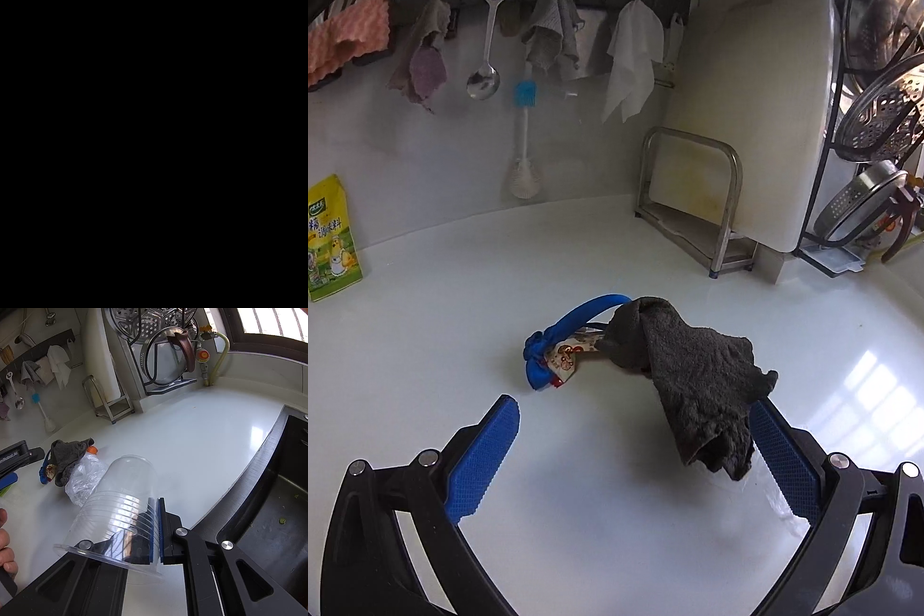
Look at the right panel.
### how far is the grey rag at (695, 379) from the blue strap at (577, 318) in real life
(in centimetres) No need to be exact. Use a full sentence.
The Euclidean distance from the blue strap at (577, 318) to the grey rag at (695, 379) measures 10 cm.

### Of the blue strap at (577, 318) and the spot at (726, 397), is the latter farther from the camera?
no

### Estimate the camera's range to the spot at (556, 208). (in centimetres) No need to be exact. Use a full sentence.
The distance between the lens and the spot at (556, 208) is 45 cm.

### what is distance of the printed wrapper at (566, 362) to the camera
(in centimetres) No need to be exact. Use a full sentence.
In this image, the depth of the printed wrapper at (566, 362) is roughly 22 cm.

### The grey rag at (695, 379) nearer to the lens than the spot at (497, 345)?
yes

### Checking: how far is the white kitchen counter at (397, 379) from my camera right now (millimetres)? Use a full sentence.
The z-distance from the camera to the white kitchen counter at (397, 379) is 207 mm.

